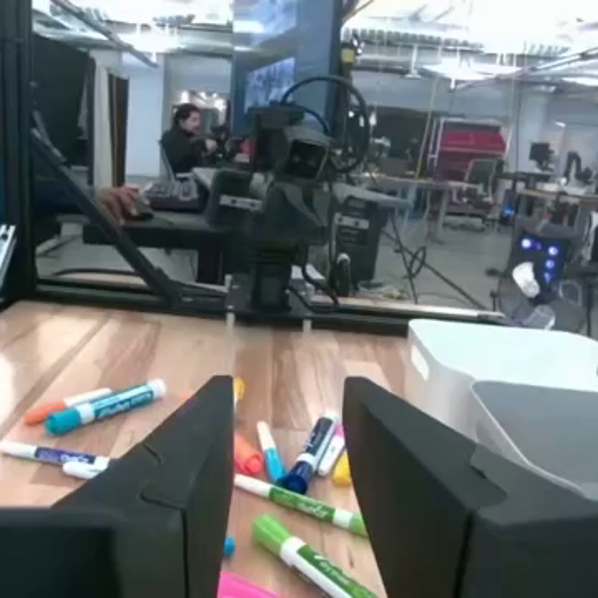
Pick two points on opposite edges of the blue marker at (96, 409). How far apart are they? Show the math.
Actual size ≈ 11.6 cm
Endpoints: (46, 428), (163, 385)
Size in the image = √((163 - 46)² + (428 - 385)²) = 125 px
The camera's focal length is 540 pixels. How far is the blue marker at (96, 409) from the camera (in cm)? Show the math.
Depth = focal length × actual size / size in the image = 540 × 11.6 / 125 = 50.1 cm
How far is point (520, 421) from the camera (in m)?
0.431
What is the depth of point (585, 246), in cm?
430.8
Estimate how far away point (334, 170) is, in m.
0.618
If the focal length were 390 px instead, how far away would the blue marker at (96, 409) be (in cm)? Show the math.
Depth = focal length × actual size / size in the image = 390 × 11.6 / 125 = 36.2 cm
